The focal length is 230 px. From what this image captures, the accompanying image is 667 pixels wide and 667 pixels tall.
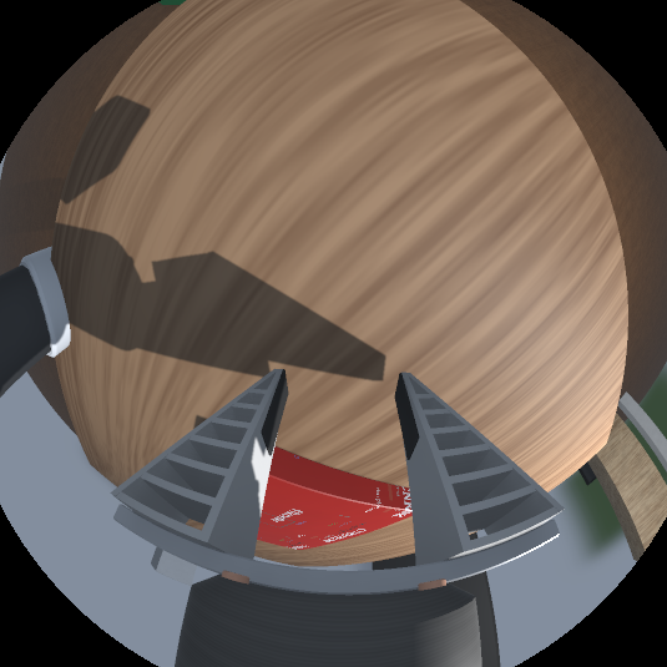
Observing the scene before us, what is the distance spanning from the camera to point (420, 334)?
9.1 cm

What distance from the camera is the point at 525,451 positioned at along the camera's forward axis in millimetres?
138

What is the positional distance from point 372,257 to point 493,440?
0.15m

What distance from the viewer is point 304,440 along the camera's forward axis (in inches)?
4.91

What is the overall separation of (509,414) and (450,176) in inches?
5.42

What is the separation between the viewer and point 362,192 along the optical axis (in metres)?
0.07

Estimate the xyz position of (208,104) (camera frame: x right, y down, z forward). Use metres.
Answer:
(-0.048, -0.088, 0.049)

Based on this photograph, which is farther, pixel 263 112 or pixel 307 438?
pixel 307 438

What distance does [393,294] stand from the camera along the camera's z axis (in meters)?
0.08

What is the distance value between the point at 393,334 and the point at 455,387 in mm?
46

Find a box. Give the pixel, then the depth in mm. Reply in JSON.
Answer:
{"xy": [324, 504], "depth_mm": 126}

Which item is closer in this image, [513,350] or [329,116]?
[329,116]

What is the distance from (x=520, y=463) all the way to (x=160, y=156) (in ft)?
1.07

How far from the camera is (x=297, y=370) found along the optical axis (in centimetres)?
10.1

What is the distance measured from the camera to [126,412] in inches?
5.26

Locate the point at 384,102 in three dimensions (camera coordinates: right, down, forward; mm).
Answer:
(17, -79, 51)

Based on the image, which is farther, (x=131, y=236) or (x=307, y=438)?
(x=307, y=438)

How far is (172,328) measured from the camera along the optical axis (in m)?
0.10
